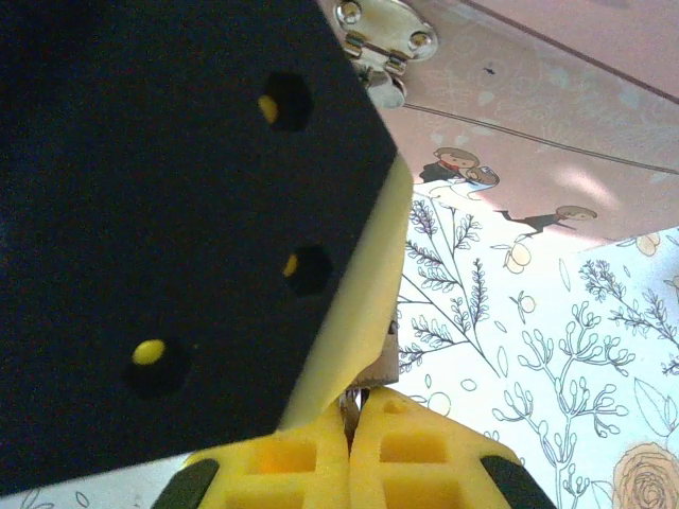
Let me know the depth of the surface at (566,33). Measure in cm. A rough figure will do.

9 centimeters

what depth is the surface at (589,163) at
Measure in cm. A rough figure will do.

12 centimeters

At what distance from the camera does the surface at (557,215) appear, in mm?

151 millimeters

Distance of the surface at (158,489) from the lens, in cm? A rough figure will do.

13 centimeters

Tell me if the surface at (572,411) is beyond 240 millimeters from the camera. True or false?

false

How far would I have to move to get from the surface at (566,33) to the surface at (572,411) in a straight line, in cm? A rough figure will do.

14 centimeters

